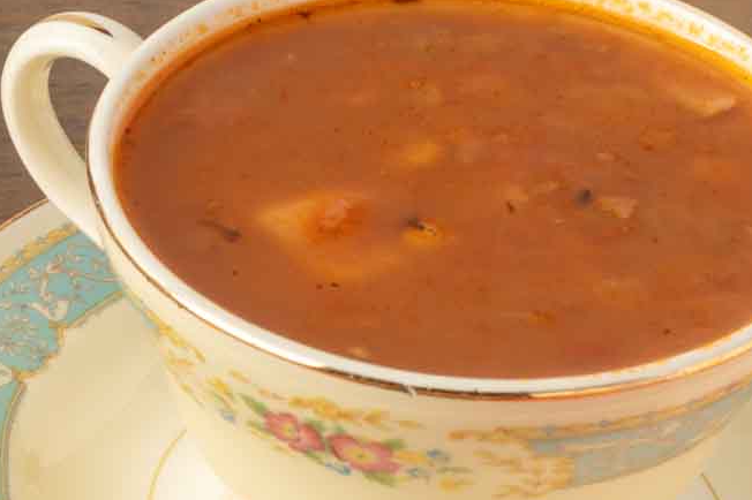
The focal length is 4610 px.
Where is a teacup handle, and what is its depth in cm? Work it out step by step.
Pixel: (43, 116)
Opposite edges: (65, 216), (67, 10)
Apparent size = √((67 − 65)² + (216 − 10)²) = 206 px
True size ≈ 2.8 cm
Depth = focal length × true size ÷ apparent size = 4610 × 2.8 ÷ 206 = 62.7 cm
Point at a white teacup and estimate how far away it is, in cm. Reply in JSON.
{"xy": [411, 439], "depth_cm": 58.4}
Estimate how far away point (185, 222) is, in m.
0.602
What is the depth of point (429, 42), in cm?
62.5
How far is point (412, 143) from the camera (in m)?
0.610
